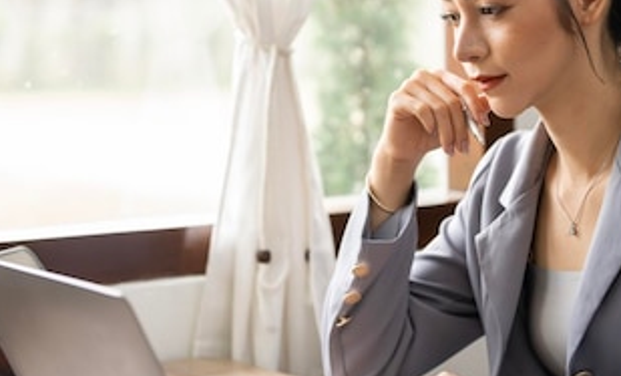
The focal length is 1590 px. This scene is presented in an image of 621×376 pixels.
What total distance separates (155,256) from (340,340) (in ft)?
1.59

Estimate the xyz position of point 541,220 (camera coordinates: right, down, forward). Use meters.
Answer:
(0.31, 0.04, 2.08)

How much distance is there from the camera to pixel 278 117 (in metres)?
2.48

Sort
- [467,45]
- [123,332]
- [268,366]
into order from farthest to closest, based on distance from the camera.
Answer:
[268,366], [467,45], [123,332]

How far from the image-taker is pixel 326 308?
2136 mm

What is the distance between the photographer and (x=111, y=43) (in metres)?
2.56

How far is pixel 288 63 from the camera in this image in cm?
249

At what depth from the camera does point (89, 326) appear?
1505 mm

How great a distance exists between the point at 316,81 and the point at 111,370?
1.34 metres

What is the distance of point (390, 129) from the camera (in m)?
2.05

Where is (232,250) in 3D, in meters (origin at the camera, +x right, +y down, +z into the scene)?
(-0.12, 0.10, 2.49)

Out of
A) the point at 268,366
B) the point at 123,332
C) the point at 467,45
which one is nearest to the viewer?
the point at 123,332

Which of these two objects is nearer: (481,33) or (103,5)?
(481,33)

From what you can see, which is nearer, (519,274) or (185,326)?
(519,274)

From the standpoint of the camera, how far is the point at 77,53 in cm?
253

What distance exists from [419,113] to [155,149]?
27.6 inches

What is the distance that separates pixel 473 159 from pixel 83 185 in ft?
2.53

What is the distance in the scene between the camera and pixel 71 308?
1.53 meters

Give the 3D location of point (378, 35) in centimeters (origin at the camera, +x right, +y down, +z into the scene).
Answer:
(12, -28, 286)

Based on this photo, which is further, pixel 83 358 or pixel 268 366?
pixel 268 366

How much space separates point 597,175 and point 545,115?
0.10 metres

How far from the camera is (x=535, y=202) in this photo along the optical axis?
2058 mm

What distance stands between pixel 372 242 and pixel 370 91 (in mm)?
831
